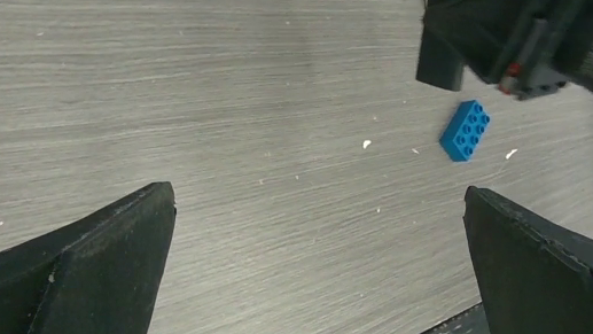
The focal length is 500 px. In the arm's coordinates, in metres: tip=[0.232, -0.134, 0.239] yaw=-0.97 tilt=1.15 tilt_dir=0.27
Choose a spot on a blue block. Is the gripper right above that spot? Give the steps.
Blue block: pixel (463, 132)
Going straight down, the gripper lands at: (119, 208)
Offset right in the image ≈ 0.334 m
Offset up in the image ≈ 0.083 m
Image right, in the arm's axes = (cos(yaw), sin(yaw)) = (cos(-0.97), sin(-0.97)) = (0.565, -0.825)
Image up, in the arm's axes = (-sin(yaw), cos(yaw)) = (0.825, 0.565)
Move = offset right × image right + offset up × image up = 0.334 × (0.565, -0.825) + 0.083 × (0.825, 0.565) = (0.257, -0.229) m
New position = tip + move = (0.232, -0.134) + (0.257, -0.229) = (0.489, -0.363) m
Length of the move = √(0.257² + (-0.229)²) = 0.344 m
Lined up (within 0.02 m)? 0.344 ≥ 0.02, so no
